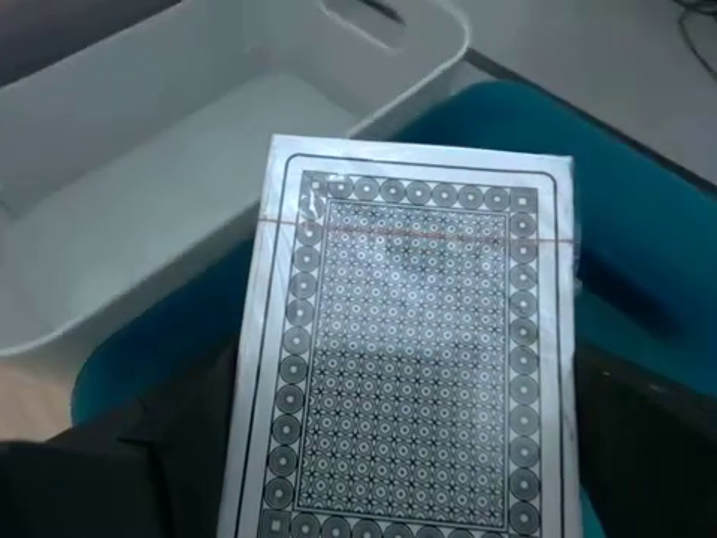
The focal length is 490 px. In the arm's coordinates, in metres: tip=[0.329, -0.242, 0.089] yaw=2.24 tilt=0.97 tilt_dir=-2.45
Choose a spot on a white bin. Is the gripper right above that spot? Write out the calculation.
White bin: pixel (66, 184)
Where the gripper would land: (399, 354)
Error right in the image ~ -0.155 m
Error up in the image ~ 0.124 m
Image right, in the arm's axes = (cos(yaw), sin(yaw)) = (cos(2.24), sin(2.24)) = (-0.620, 0.784)
Image up, in the arm's axes = (-sin(yaw), cos(yaw)) = (-0.784, -0.620)
Move = error right * image right + error up * image up = -0.155 * (-0.620, 0.784) + 0.124 * (-0.784, -0.620) = (-0.001, -0.198) m
New position = tip + move = (0.329, -0.242) + (-0.001, -0.198) = (0.328, -0.440) m
Distance to move = sqrt((-0.001)**2 + (-0.198)**2) = 0.198 m
Lined up (within 0.02 m)? 0.198 >= 0.02, so no
